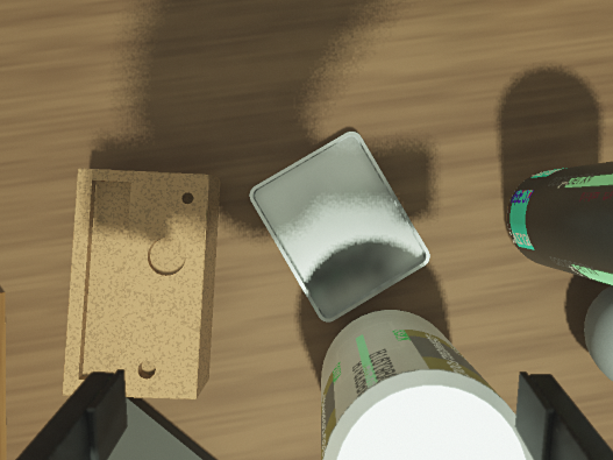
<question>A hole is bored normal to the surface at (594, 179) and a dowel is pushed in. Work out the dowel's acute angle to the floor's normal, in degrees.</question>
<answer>90°</answer>
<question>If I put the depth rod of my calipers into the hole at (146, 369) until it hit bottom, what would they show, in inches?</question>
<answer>0.2 inches</answer>
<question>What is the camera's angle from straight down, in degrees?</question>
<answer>3°</answer>
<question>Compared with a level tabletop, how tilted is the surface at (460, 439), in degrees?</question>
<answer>0°</answer>
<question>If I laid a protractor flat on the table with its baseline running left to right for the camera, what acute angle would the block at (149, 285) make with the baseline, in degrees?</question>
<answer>87°</answer>
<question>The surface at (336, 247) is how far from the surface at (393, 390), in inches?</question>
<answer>4.5 inches</answer>
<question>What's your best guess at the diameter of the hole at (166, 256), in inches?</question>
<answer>0.7 inches</answer>
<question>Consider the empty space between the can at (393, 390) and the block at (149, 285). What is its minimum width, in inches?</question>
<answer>2.4 inches</answer>
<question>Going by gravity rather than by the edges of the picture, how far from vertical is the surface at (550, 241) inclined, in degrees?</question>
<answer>0°</answer>
